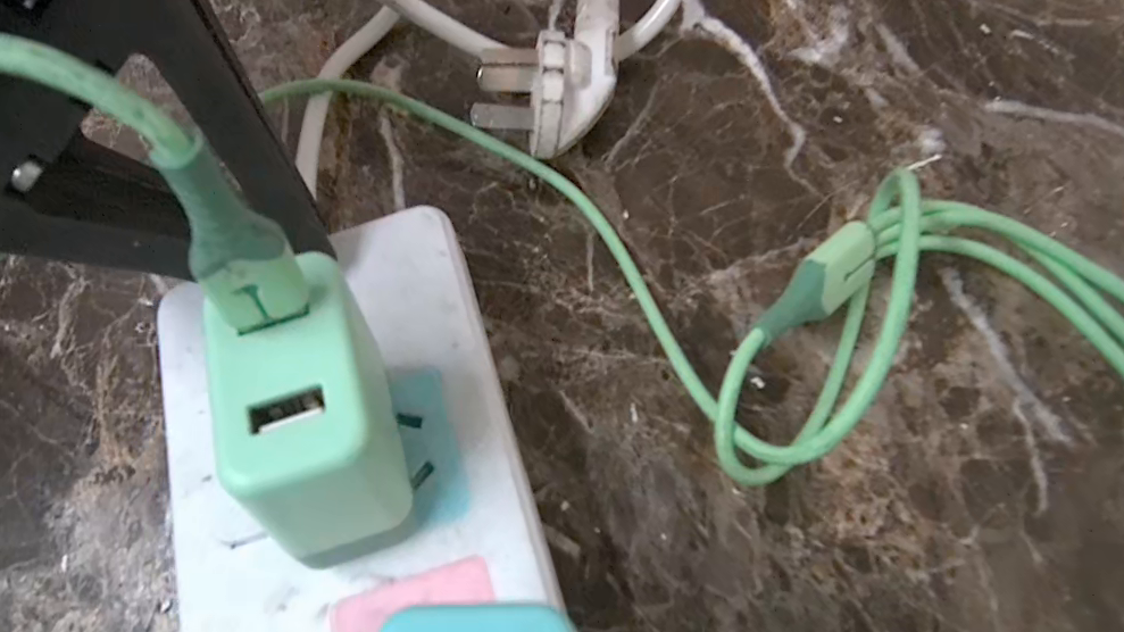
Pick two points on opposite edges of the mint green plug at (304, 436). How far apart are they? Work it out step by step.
Real size ≈ 4.5 cm
Endpoints: (279, 321), (331, 561)
Apparent size = √((331 - 279)² + (561 - 321)²) = 246 px
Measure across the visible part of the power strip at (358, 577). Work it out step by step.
Real size ≈ 7.8 cm
Endpoints: (178, 590), (550, 564)
Apparent size = √((550 - 178)² + (590 - 564)²) = 373 px
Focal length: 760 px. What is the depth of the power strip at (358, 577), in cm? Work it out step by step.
Distance = focal length × real size / apparent size = 760 × 7.8 / 373 = 15.9 cm
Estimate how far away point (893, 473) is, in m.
0.18
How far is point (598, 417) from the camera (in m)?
0.20
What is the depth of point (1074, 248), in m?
0.20
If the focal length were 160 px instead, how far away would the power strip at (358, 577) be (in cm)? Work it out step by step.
Distance = focal length × real size / apparent size = 160 × 7.8 / 373 = 3.3 cm
